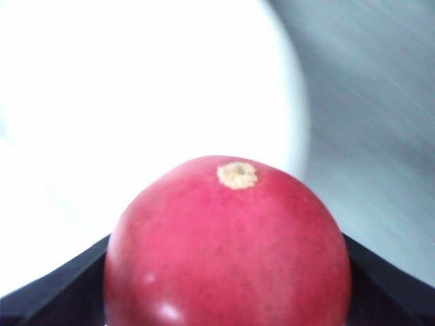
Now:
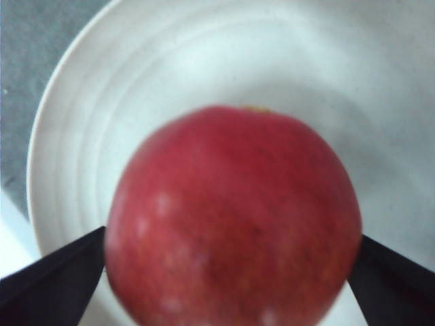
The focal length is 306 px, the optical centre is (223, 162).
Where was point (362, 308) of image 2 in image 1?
on the gripper
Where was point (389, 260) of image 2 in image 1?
on the gripper
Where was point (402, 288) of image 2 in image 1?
on the gripper
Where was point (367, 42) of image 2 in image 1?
out of view
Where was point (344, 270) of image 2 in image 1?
on the gripper
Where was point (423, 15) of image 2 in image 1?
out of view
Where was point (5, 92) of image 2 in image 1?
out of view
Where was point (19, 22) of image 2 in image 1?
out of view
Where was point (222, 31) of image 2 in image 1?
out of view
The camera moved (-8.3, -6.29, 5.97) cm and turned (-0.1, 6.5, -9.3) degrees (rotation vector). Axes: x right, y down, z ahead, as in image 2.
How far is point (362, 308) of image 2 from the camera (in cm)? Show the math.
Same point in image 1: it moves with the camera, so can't triangulate
Depth ≈ 9.7 cm
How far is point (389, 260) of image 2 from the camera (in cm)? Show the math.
Same point in image 1: it moves with the camera, so can't triangulate
Depth ≈ 9.3 cm
